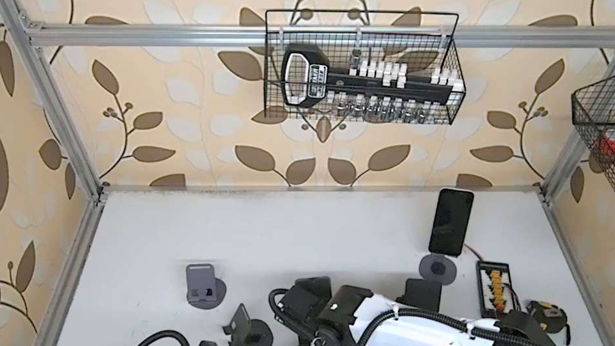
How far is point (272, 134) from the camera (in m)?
1.13
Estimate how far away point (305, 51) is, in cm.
82.2
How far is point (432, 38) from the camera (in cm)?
92.0
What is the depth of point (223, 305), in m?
1.02
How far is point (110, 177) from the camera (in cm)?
126.5
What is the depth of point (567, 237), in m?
1.19
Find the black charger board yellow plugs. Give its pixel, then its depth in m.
(497, 294), 1.009 m
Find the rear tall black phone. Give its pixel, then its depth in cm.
(447, 235), 99.6 cm
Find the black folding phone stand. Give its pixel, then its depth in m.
(419, 292), 0.915 m
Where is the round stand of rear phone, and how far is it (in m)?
(439, 268), 1.074 m
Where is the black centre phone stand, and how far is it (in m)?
(321, 285), 0.908 m
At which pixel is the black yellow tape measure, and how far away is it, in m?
(549, 317), 0.961 m
